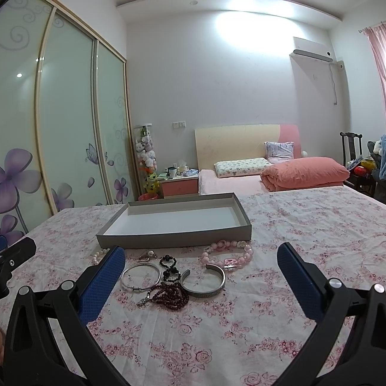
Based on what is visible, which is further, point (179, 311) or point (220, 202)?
point (220, 202)

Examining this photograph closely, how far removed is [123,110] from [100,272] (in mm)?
2483

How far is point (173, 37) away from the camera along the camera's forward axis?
1.937 m

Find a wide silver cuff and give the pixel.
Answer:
[203, 281]

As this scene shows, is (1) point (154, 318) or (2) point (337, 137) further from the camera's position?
(2) point (337, 137)

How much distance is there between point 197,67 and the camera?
2078 mm

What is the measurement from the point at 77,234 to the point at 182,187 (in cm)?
178.2

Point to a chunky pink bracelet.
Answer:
(228, 254)

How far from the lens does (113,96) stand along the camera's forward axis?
184.4cm

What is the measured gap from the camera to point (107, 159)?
173.2cm

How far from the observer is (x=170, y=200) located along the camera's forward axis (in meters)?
0.536

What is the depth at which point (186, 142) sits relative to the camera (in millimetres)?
2388

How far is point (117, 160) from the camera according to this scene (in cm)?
197.0

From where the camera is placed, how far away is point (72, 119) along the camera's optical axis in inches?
45.90

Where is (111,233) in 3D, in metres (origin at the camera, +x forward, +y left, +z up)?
(0.410, 0.200, -0.098)

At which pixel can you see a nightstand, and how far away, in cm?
(180, 183), 218.6 cm

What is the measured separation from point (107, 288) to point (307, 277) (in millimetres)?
99

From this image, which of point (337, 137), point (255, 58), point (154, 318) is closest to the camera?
point (154, 318)

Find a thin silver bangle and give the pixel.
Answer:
(141, 275)

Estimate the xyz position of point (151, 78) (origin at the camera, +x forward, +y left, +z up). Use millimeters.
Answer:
(2148, 588, 1575)

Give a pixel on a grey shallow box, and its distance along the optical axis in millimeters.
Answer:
(172,234), 336 millimeters

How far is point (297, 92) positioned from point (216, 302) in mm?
2897
